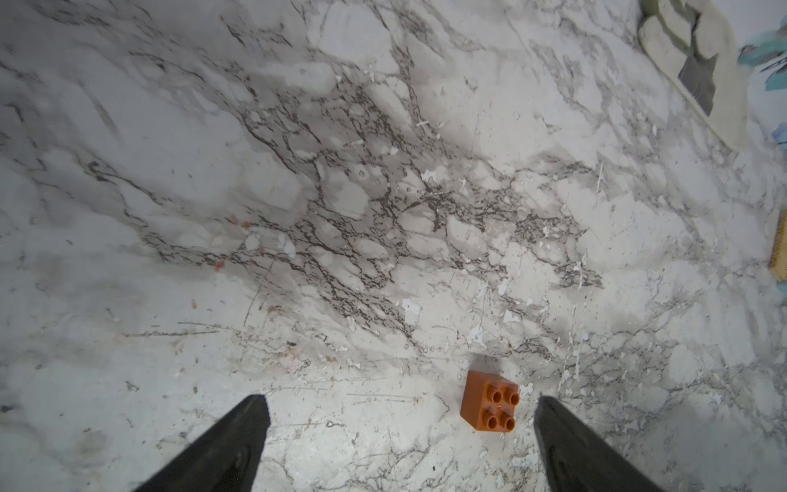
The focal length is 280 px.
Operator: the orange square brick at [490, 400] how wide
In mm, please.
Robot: 35
